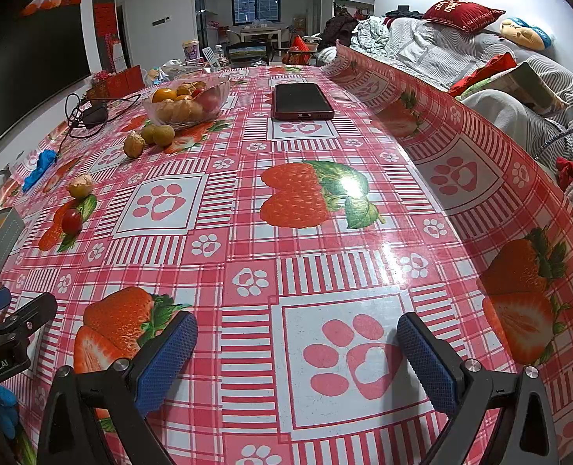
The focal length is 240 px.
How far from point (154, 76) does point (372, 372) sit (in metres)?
1.25

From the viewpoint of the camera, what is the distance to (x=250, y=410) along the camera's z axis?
83 millimetres

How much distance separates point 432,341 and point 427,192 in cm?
13.9

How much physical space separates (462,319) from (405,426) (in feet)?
0.22

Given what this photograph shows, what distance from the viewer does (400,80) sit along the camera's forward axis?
9.86 inches

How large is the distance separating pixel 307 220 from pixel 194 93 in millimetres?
266

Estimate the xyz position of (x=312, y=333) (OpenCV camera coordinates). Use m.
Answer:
(0.012, 0.048, 0.107)

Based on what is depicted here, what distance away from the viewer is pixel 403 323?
9.5 cm

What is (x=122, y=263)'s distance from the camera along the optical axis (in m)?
0.14

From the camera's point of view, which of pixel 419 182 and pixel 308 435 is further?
pixel 419 182

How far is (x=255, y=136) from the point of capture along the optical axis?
0.24 m

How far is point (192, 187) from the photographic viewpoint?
185 mm

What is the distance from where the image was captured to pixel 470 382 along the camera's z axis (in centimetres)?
4.8

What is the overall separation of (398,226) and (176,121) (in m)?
0.27

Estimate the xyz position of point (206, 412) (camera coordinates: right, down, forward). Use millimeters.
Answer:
(-37, 80, 81)

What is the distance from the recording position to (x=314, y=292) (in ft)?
0.40

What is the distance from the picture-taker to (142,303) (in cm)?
11.7

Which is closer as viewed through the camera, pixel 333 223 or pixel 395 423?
pixel 395 423

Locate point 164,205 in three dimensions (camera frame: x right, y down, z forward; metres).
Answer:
(-0.096, -0.022, 0.172)

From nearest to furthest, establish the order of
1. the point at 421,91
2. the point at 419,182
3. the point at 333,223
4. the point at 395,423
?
the point at 395,423 → the point at 333,223 → the point at 419,182 → the point at 421,91

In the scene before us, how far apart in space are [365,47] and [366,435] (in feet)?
8.91

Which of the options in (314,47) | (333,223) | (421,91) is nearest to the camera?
(333,223)
